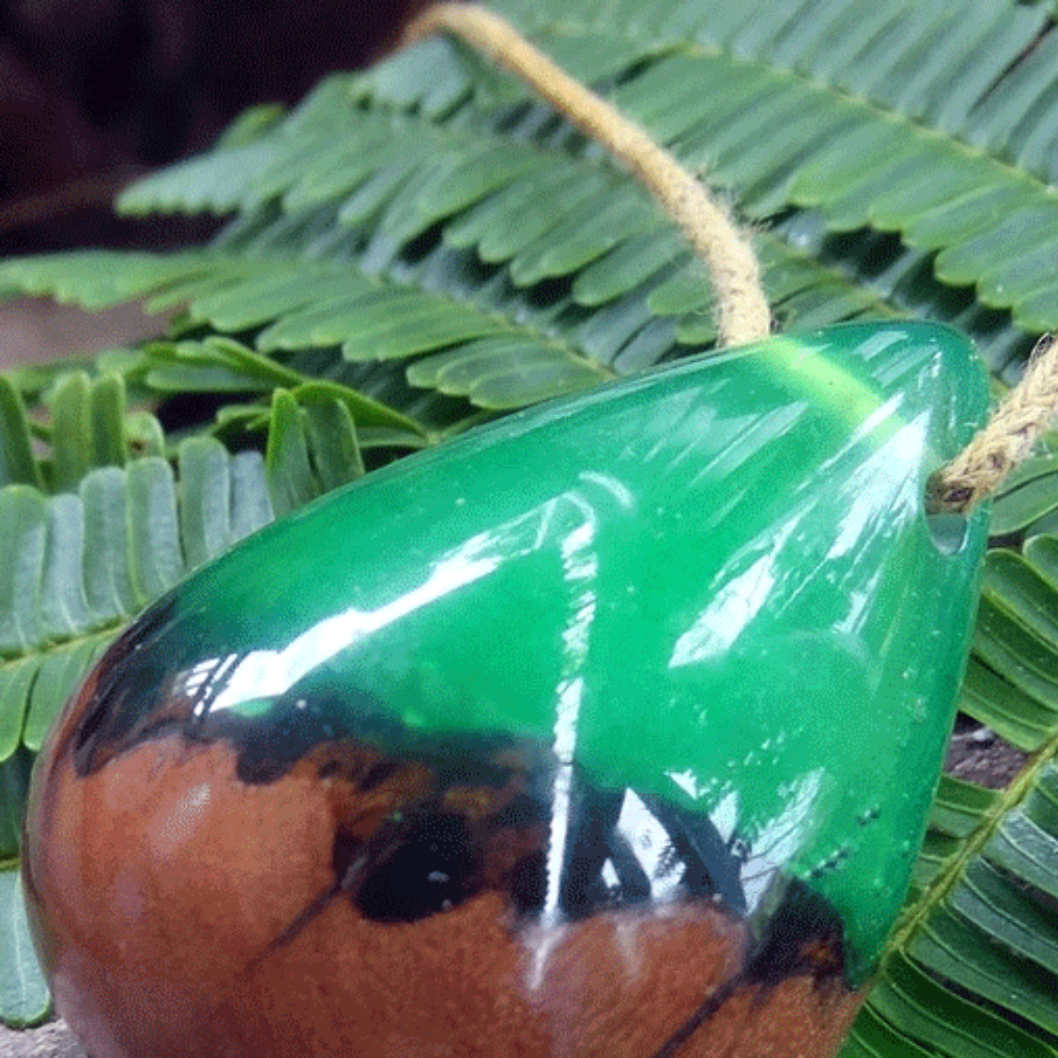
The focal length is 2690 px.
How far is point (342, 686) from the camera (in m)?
0.107
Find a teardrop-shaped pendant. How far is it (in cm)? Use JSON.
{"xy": [523, 817], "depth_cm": 10.5}
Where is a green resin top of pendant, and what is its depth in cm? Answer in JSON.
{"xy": [644, 600], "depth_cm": 10.8}
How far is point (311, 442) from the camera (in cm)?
13.9
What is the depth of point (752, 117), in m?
0.156
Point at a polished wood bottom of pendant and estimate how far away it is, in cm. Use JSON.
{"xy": [423, 990], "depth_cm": 10.5}
